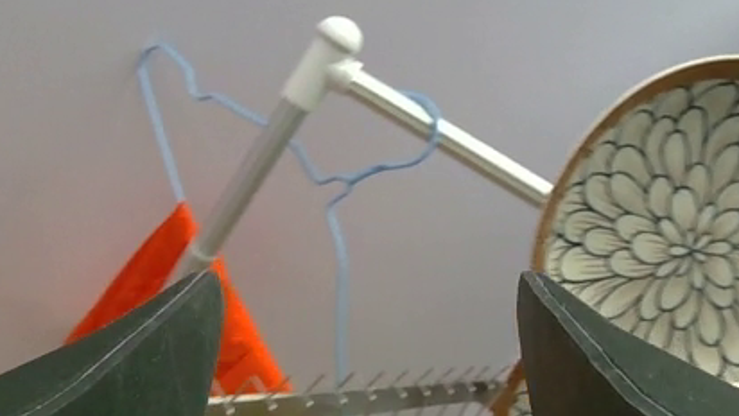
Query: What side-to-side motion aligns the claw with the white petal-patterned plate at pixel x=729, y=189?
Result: Right 0.187 m.
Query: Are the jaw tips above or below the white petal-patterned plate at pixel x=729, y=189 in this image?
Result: Below.
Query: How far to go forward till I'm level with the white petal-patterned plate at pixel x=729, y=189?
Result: Approximately 0.169 m.
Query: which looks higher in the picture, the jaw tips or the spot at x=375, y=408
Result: The jaw tips.
